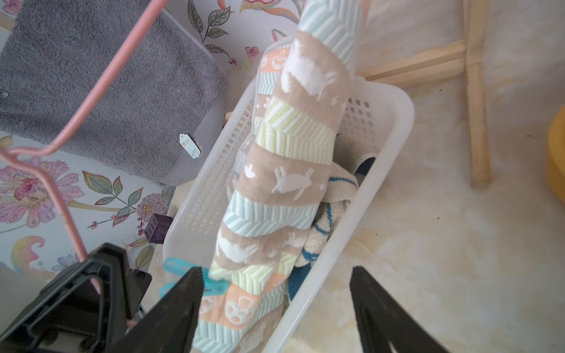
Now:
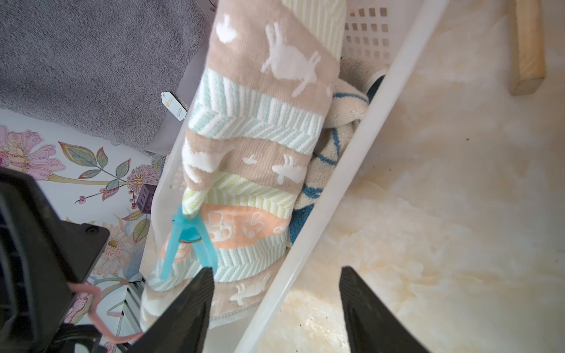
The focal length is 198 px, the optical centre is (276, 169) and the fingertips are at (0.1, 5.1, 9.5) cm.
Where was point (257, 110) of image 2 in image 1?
[270, 215]
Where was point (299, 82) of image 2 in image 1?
[298, 189]
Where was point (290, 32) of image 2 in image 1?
[291, 168]
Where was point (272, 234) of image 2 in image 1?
[272, 287]
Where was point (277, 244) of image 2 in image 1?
[276, 295]
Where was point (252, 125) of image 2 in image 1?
[269, 225]
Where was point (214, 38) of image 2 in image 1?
[242, 173]
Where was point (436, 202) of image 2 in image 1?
[413, 270]
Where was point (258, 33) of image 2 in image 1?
[269, 174]
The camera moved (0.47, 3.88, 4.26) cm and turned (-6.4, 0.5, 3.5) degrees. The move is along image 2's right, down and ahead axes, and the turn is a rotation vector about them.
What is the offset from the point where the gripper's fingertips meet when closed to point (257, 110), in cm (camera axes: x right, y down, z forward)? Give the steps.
In image 1: (270, 215)
Lens distortion: small, but non-square pixels can throw off triangulation
Depth by eye ≈ 11.1 cm
Right of the camera ≈ -1.0 cm
Down from the camera ≈ -3.1 cm
Offset = (right, down, depth) - fingertips = (-1.0, -3.1, 11.1) - (0.1, 5.1, 9.5) = (-1.1, -8.2, 1.6) cm
Between the fingers? no
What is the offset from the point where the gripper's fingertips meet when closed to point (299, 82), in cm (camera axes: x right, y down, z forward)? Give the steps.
In image 1: (298, 189)
Lens distortion: small, but non-square pixels can throw off triangulation
Depth by eye ≈ 11.5 cm
Right of the camera ≈ 1.3 cm
Down from the camera ≈ -4.7 cm
Offset = (right, down, depth) - fingertips = (1.3, -4.7, 11.5) - (0.1, 5.1, 9.5) = (1.2, -9.8, 2.0) cm
Between the fingers? no
